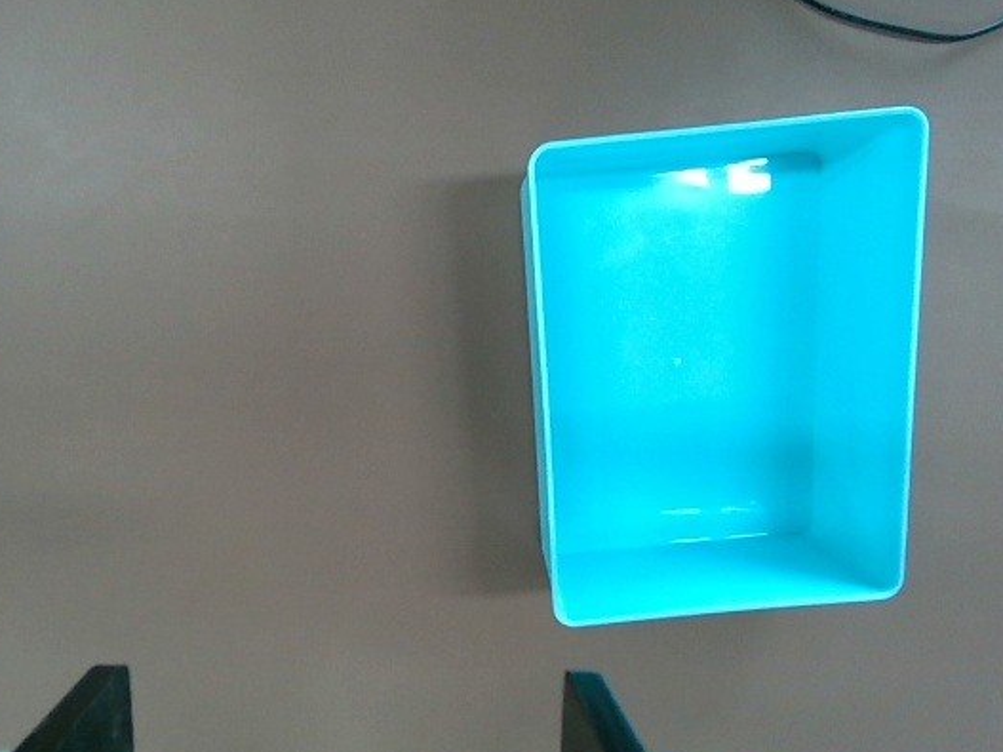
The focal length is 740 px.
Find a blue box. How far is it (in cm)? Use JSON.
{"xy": [722, 366], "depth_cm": 57.1}
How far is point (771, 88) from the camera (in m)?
0.528
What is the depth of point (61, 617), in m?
0.620
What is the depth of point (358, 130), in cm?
53.7
